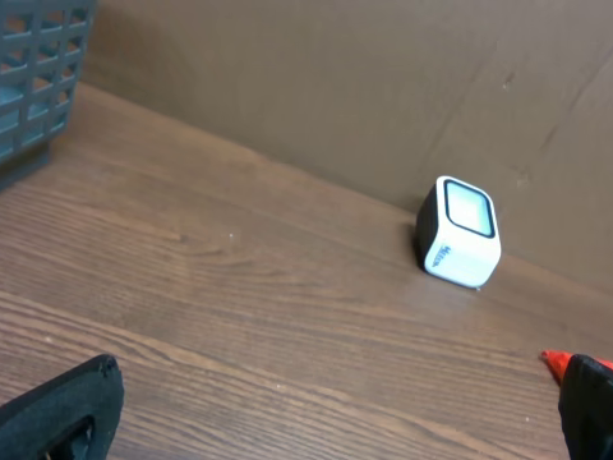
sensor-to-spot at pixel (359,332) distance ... 36.6 centimeters
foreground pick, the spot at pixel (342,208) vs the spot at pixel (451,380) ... The spot at pixel (451,380)
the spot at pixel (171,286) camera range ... 33.1 centimeters
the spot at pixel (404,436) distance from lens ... 29.2 centimeters
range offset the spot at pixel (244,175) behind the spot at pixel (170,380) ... 26.7 centimeters
